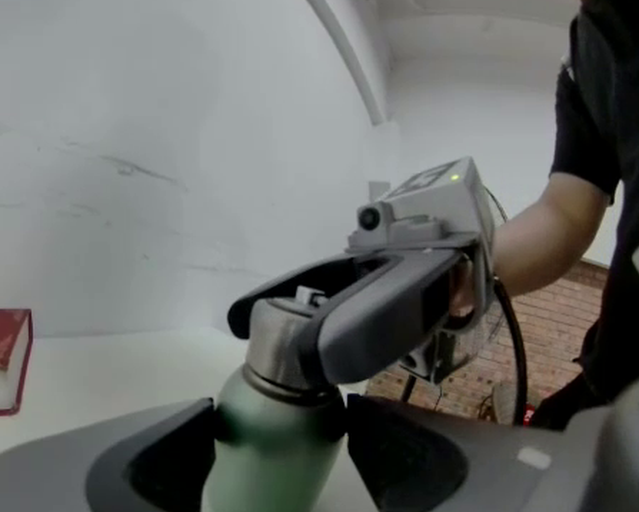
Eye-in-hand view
(1) So how far away from us is point (263, 384) in this picture? Report lengths in cm. Digits only.
Solution: 8.5
(2) Judging from the image, how far is point (263, 384) from the bottle at (263, 485)? Report lengths in cm. Digits only.
Solution: 6.1
(3) Distance from camera to the bottle at (263, 485): does it exceed 20 cm? Return a boolean.
Solution: false
(4) Which is the far one, point (406, 468) or point (232, 138)?
Solution: point (232, 138)
(5) From where this photo was taken, how far away is point (119, 373)? Report lengths in cm. Digits only.
Solution: 16.3
(6) Depth to point (345, 212), please. Report lengths in cm. Digits only.
Solution: 112.7
